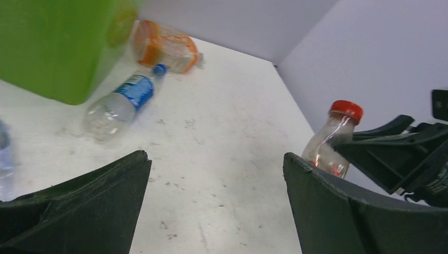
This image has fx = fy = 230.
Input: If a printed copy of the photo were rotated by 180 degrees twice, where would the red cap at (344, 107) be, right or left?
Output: Right.
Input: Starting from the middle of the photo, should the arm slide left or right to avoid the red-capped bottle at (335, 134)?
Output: Left.
